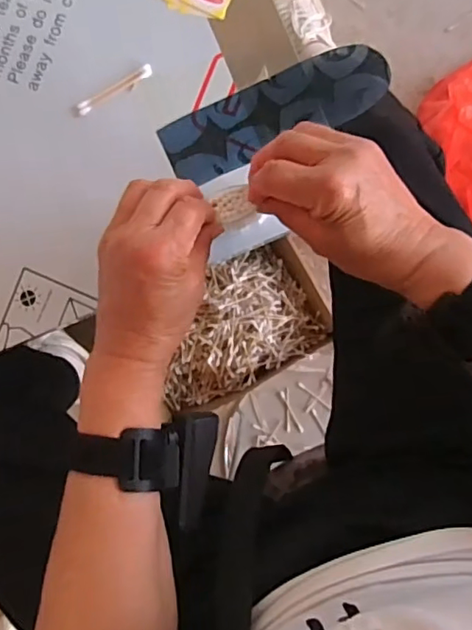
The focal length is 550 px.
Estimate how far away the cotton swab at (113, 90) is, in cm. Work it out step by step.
Endpoints: (74, 114), (152, 68)
Real span ≈ 7.8 cm
Apparent span = √((152 - 74)² + (114 - 68)²) = 91 px
Distance = focal length · real span / apparent span = 550 · 7.8 / 91 = 47.1 cm
